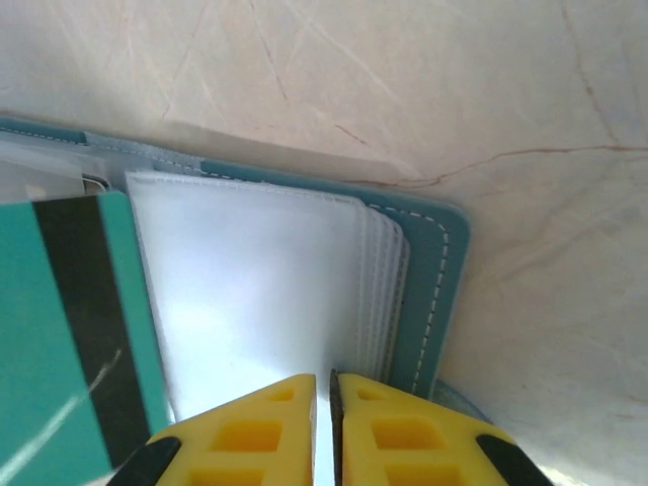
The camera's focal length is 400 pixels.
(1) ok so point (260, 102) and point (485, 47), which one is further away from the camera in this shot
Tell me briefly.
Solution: It's point (260, 102).
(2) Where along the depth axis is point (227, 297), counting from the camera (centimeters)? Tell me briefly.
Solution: Approximately 10 centimeters.
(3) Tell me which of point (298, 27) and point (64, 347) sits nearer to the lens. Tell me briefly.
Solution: Point (298, 27), I think.
